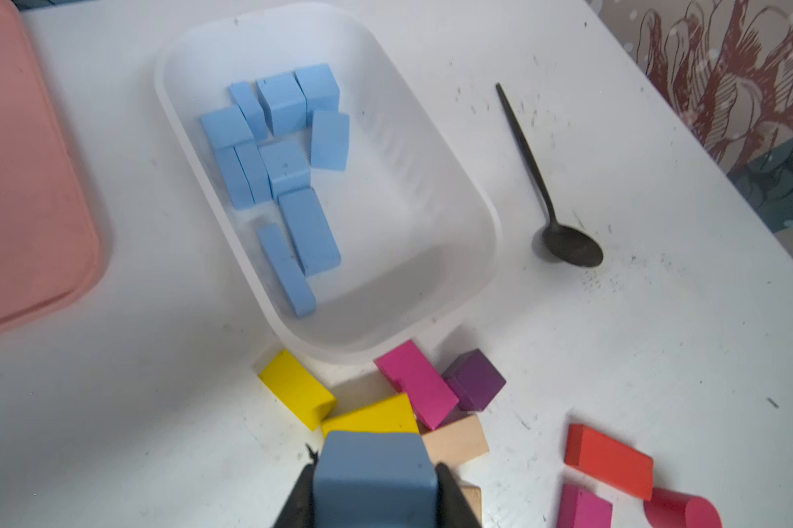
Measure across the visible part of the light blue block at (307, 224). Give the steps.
Physical size: about 6.3 cm
Edge pixels: (294, 191), (325, 270)
Size in pixels = sqrt((325 - 294)^2 + (270 - 191)^2) = 85 px
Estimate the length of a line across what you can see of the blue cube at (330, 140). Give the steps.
Physical size: about 2.9 cm
Edge pixels: (311, 139), (348, 142)
Size in pixels = sqrt((348 - 311)^2 + (142 - 139)^2) = 37 px
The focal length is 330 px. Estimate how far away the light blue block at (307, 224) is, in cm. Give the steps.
Depth = focal length * physical size / size in pixels = 330 * 6.3 / 85 = 24.5 cm
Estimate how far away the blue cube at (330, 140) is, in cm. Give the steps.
Depth = focal length * physical size / size in pixels = 330 * 2.9 / 37 = 25.9 cm
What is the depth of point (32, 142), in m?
0.24
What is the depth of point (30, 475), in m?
0.19
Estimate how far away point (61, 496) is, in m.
0.19
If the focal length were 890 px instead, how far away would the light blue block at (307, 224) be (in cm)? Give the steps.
Depth = focal length * physical size / size in pixels = 890 * 6.3 / 85 = 66.0 cm
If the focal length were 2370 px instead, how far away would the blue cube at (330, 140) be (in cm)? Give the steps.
Depth = focal length * physical size / size in pixels = 2370 * 2.9 / 37 = 185.8 cm
